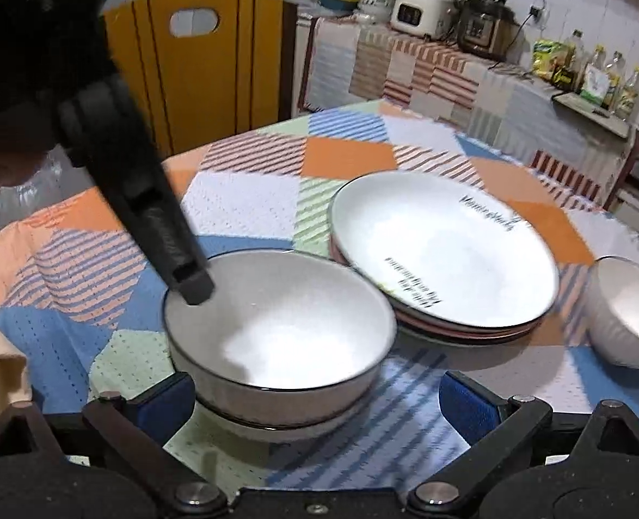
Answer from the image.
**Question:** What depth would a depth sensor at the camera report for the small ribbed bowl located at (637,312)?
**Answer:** 313 mm

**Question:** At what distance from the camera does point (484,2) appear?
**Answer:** 1295 mm

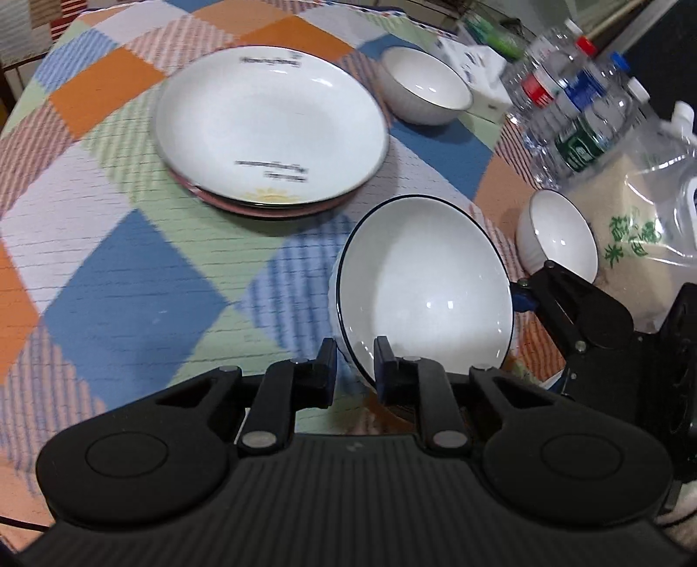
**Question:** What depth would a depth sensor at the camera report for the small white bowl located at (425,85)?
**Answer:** 369 mm

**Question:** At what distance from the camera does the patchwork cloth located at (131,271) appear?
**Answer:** 209 mm

